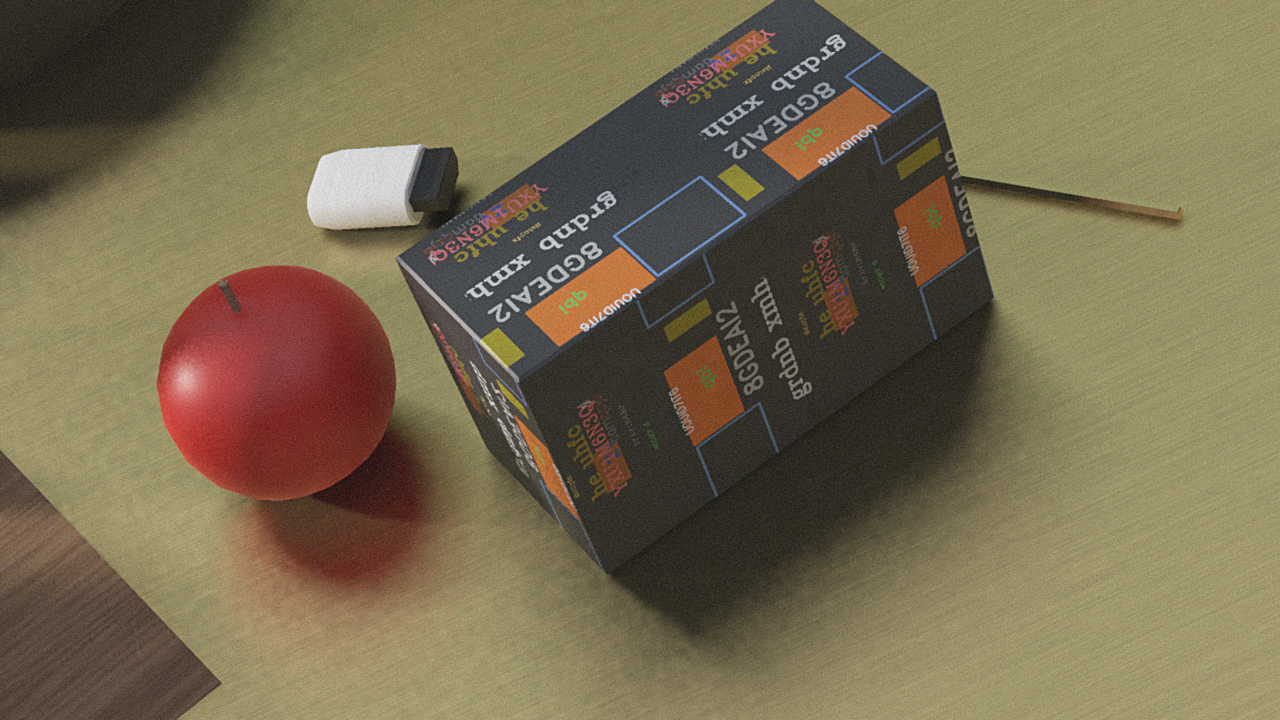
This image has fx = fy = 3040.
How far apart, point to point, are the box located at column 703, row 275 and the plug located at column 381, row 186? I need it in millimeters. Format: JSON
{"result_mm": 169}
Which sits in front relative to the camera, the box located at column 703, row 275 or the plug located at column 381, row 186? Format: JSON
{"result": "box"}
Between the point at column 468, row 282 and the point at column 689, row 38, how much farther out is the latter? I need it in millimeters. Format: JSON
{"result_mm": 157}
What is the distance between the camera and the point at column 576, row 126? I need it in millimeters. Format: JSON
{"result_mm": 886}
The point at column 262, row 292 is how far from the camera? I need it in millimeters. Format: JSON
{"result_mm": 788}
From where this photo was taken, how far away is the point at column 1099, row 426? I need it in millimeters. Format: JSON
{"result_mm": 757}
